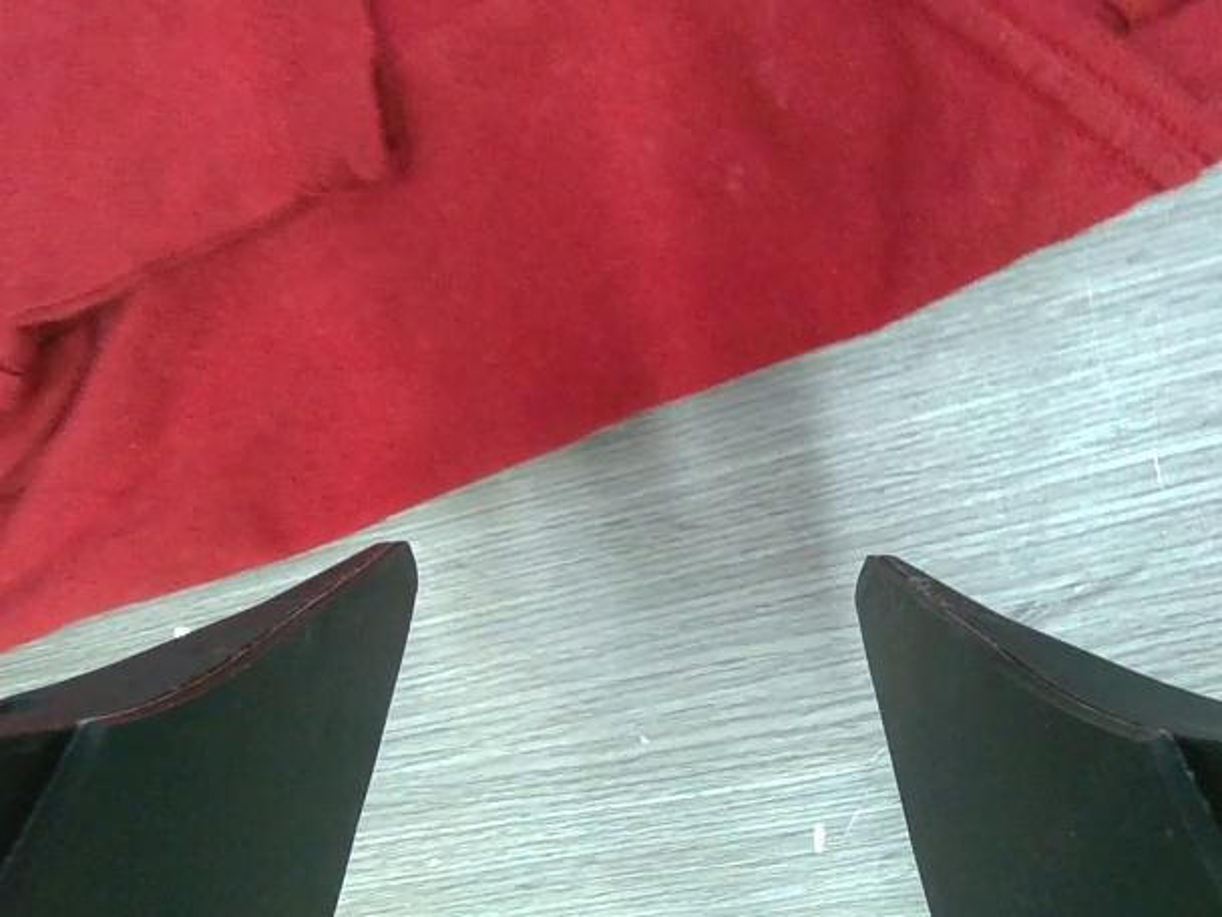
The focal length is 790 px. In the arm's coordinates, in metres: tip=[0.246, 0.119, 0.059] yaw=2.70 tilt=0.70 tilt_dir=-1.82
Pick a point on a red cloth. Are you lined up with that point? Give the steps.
Red cloth: pixel (640, 202)
Where the gripper would land if lowered straight down: (666, 518)
Gap right in the picture ~ -0.006 m
Gap up in the picture ~ 0.075 m
Picture right, in the arm's axes = (cos(yaw), sin(yaw)) = (cos(2.70), sin(2.70)) = (-0.904, 0.427)
Picture up, in the arm's axes = (-sin(yaw), cos(yaw)) = (-0.427, -0.904)
Move = gap right * picture right + gap up * picture up = -0.006 * (-0.904, 0.427) + 0.075 * (-0.427, -0.904) = (-0.027, -0.070) m
Goal = tip + move = (0.246, 0.119) + (-0.027, -0.070) = (0.219, 0.049) m
Distance to move = sqrt((-0.027)**2 + (-0.070)**2) = 0.075 m
Lined up (within 0.02 m)? 0.075 >= 0.02, so no
